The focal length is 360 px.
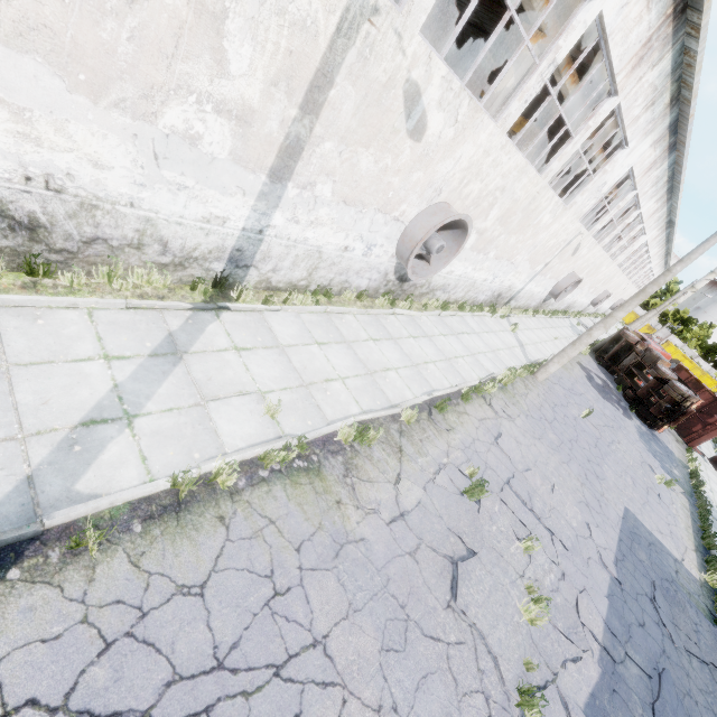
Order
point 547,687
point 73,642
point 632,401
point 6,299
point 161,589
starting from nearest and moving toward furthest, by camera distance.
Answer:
point 73,642 → point 161,589 → point 6,299 → point 547,687 → point 632,401

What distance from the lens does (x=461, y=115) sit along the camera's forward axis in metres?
7.48

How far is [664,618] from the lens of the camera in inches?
326

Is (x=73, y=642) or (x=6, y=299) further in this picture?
(x=6, y=299)

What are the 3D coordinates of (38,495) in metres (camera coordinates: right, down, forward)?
(-3.20, 1.37, 3.58)

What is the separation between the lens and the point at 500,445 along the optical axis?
369 inches

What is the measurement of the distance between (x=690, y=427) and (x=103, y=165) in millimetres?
32302

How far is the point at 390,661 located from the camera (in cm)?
437

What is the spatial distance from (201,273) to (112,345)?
2.15m

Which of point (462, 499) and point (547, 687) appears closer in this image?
point (547, 687)

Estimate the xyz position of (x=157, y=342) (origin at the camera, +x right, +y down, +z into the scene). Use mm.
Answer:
(-3160, -255, 5633)

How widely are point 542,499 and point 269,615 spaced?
745 cm

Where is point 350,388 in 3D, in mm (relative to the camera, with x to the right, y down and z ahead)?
(-178, 628, 7586)

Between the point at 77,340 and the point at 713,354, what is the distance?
97600 millimetres

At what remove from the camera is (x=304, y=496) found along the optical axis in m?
5.23

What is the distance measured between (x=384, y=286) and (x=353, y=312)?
6.24 ft

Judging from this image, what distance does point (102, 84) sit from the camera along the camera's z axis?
409 centimetres

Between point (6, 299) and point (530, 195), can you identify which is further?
point (530, 195)

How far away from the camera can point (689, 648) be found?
8.04m

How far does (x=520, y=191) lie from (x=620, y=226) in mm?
14903

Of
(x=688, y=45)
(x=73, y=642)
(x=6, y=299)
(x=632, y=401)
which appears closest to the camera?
(x=73, y=642)

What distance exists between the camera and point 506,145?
909 centimetres

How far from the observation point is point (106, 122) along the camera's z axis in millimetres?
4371
